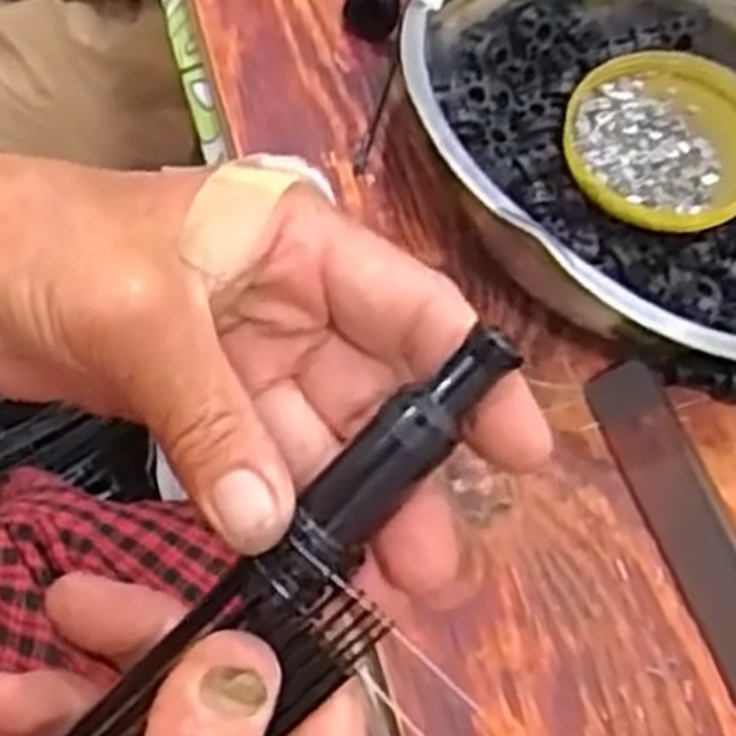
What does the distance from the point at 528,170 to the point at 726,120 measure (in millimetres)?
90

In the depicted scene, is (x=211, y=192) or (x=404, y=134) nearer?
(x=211, y=192)

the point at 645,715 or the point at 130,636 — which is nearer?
the point at 130,636

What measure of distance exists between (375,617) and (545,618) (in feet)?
0.609

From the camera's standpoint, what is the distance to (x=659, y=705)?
1.360 feet

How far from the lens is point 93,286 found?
9.15 inches

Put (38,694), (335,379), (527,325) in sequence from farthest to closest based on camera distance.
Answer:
(527,325) > (335,379) > (38,694)

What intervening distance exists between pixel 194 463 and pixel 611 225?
0.289 m

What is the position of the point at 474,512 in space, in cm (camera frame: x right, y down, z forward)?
(4.1, 5.6, 43.0)

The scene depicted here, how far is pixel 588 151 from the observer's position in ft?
1.589

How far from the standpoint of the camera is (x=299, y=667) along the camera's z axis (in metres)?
0.250

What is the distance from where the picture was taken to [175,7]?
0.538m

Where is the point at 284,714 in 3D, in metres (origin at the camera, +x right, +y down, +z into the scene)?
(-0.019, 0.080, 0.252)

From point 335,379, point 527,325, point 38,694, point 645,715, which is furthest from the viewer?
point 527,325

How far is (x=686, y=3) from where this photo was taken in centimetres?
51.3

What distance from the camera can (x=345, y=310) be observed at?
10.26 inches

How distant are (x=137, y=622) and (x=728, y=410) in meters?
0.311

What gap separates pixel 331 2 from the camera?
0.523m

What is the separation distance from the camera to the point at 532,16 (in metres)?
0.503

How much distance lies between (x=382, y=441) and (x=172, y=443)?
0.149 feet

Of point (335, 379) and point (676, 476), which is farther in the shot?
point (676, 476)

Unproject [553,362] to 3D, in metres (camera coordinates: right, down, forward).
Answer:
(0.076, -0.002, 0.470)

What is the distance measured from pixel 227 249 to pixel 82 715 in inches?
4.51
